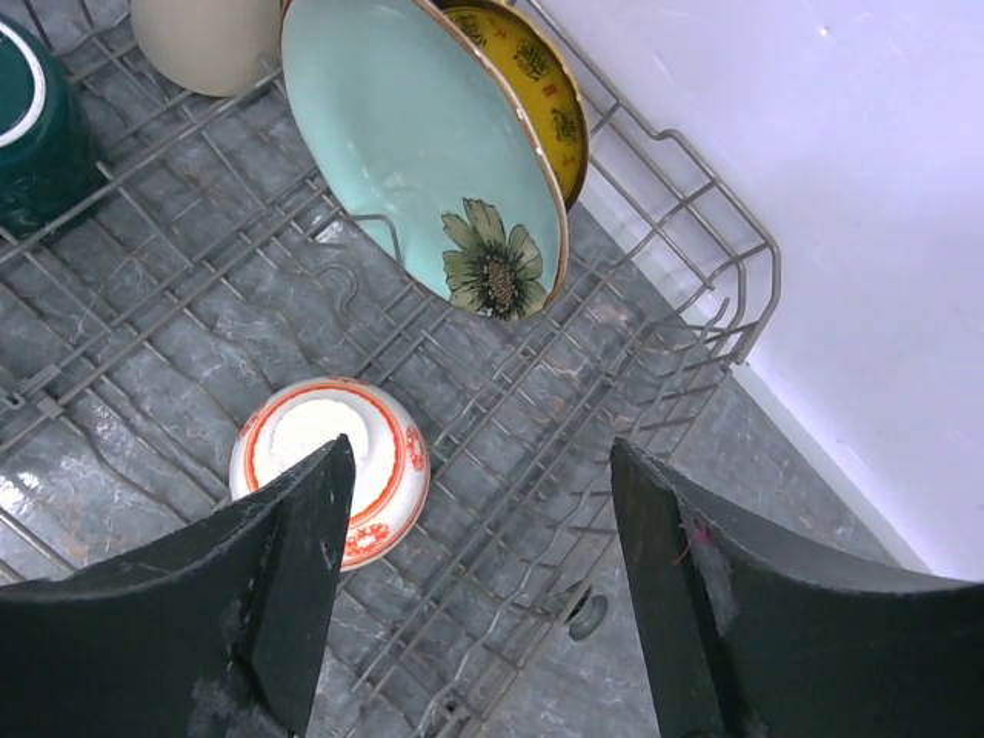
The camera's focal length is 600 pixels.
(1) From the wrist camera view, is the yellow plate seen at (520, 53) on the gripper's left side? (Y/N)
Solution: N
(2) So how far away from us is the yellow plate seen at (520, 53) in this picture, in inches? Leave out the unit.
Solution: 13.3
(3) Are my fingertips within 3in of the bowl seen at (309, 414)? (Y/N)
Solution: N
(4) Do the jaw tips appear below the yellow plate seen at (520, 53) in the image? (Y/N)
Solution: Y
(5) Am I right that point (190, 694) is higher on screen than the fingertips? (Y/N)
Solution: N
